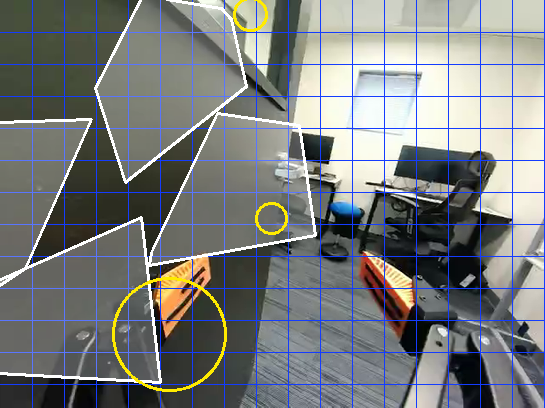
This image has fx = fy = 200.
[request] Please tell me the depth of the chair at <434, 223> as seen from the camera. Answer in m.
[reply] 1.76 metres.
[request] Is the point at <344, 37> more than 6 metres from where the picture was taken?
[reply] No.
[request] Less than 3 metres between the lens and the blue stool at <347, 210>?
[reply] Yes.
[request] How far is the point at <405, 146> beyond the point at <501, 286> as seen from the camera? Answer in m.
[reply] 0.56 metres.
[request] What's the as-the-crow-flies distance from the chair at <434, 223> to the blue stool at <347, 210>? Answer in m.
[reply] 0.74 metres.
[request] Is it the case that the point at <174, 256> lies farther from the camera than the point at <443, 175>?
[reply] No.
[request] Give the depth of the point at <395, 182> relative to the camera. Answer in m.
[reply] 2.65 metres.
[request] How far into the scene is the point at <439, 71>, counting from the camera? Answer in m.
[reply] 2.24 metres.
